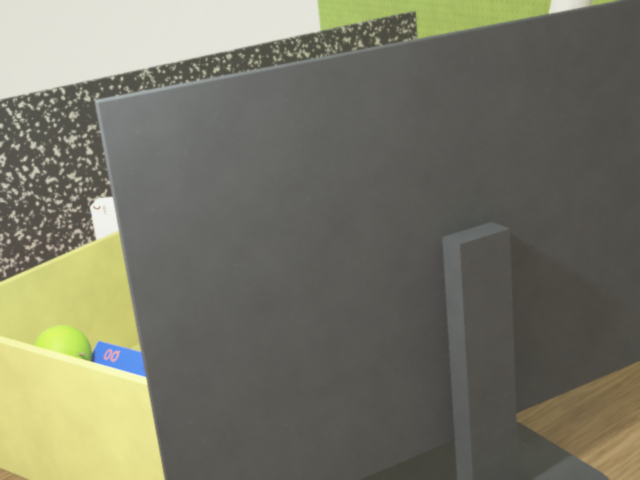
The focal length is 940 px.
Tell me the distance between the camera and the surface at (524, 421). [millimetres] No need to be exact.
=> 1051 millimetres
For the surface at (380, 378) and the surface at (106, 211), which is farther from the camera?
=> the surface at (106, 211)
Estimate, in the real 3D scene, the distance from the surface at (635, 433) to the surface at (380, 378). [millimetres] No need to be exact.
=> 343 millimetres
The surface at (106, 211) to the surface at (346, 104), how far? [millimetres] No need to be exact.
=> 745 millimetres
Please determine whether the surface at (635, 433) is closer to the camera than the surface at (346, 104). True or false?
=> false
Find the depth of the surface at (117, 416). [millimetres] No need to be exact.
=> 899 millimetres
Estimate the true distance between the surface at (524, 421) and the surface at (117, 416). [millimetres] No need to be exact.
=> 450 millimetres
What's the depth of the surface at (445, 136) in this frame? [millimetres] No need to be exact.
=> 802 millimetres
